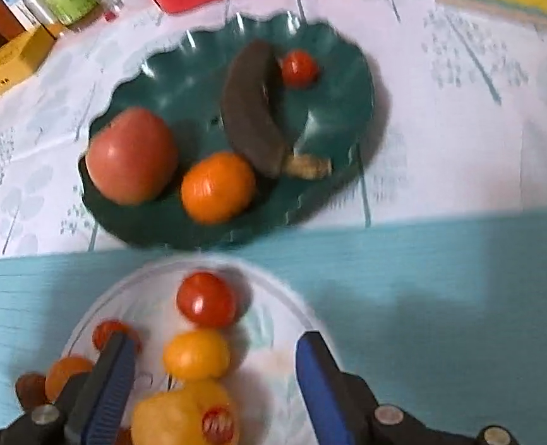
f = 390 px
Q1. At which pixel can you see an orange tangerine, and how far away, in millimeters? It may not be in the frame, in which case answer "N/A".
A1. (216, 186), 219 mm

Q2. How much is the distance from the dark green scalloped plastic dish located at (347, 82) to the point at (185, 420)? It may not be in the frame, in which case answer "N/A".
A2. From the dark green scalloped plastic dish located at (347, 82) to the point at (185, 420) it is 239 mm.

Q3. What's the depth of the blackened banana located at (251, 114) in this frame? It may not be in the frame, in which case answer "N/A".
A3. The distance between the camera and the blackened banana located at (251, 114) comes out to 246 mm.

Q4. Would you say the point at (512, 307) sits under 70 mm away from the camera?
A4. No.

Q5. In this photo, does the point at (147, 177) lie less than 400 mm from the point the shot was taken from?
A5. Yes.

